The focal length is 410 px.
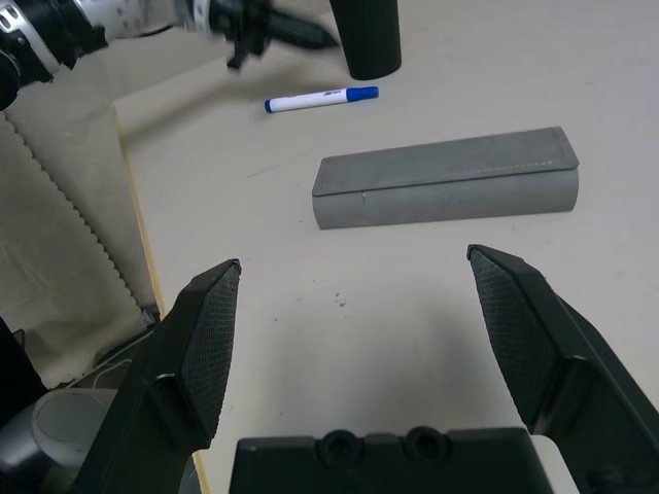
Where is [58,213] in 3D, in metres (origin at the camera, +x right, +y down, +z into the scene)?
(-0.612, -0.076, 0.925)

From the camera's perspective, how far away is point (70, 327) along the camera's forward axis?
3.427 feet

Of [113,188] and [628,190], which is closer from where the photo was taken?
[628,190]

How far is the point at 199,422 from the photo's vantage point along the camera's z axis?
0.291 feet

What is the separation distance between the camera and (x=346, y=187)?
9.60 inches

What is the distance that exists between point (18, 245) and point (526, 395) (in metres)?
1.106

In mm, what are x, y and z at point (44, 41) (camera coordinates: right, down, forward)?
(-223, -164, 321)

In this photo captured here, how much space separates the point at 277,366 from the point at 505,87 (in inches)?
12.08

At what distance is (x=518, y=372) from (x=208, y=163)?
0.329 metres

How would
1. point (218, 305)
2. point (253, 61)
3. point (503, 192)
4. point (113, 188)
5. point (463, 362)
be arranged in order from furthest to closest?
point (113, 188)
point (253, 61)
point (503, 192)
point (463, 362)
point (218, 305)

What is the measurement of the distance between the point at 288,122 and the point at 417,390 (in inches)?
11.50

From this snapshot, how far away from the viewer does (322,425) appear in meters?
0.172

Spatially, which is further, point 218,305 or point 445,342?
point 445,342

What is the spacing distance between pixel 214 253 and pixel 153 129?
0.861ft

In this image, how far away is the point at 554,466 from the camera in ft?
0.449

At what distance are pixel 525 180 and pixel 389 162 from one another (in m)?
0.078

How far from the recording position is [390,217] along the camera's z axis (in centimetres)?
24.6

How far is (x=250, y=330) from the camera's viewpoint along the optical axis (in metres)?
0.218

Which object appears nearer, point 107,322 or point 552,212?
point 552,212

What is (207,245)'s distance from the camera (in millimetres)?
280

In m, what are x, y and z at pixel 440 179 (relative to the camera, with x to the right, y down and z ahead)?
(0.065, -0.038, 0.228)

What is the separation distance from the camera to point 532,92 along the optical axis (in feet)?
1.101

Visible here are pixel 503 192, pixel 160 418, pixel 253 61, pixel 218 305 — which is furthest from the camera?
pixel 253 61
